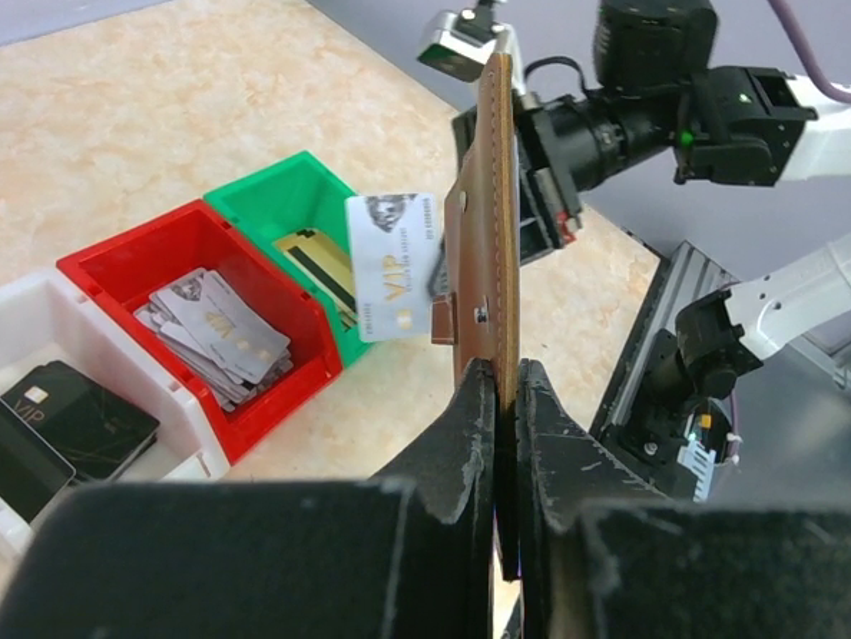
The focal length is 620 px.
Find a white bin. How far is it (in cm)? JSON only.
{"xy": [32, 324], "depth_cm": 42.7}
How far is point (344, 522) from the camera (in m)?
0.038
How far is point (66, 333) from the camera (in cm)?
43.8
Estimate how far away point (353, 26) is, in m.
0.969
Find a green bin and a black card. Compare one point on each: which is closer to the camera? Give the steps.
Green bin: at (285, 202), depth ≈ 60.1 cm
Black card: at (95, 427), depth ≈ 41.7 cm
Depths: 41.7 < 60.1
Answer: black card
